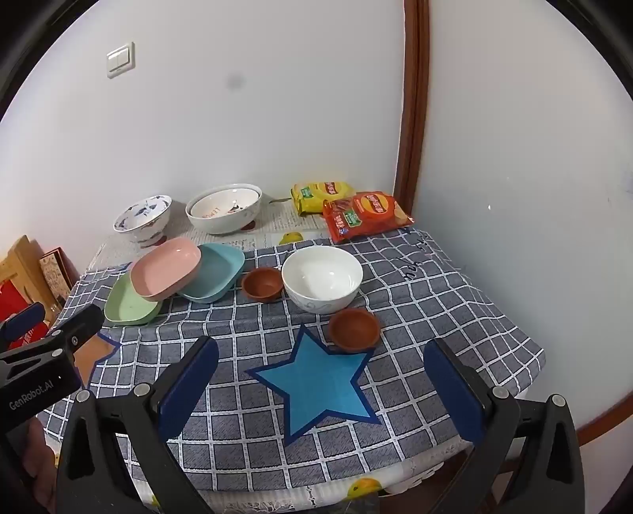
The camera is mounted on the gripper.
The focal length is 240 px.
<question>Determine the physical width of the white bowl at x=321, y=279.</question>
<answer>I'd estimate 11.9 cm.</answer>
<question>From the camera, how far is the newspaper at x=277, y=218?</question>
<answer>Estimated at 59.7 cm.</answer>
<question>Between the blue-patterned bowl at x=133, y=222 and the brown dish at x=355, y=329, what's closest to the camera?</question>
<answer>The nearer one is the brown dish.</answer>
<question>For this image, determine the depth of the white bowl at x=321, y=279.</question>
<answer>I'd say 40.6 cm.</answer>
